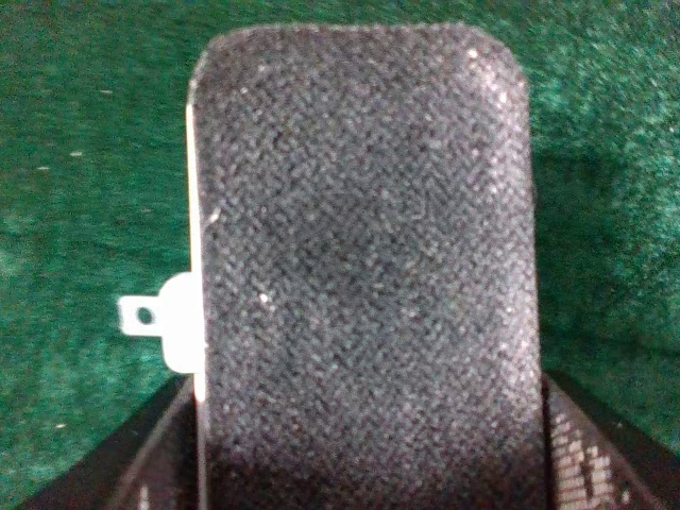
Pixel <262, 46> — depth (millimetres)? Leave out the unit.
91
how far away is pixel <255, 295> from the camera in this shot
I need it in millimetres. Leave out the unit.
92
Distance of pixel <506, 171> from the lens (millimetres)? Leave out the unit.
93
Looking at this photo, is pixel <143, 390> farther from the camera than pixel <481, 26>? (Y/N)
Y
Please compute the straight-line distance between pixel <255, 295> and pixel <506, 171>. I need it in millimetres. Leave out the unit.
40
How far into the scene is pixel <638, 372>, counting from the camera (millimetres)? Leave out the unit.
252
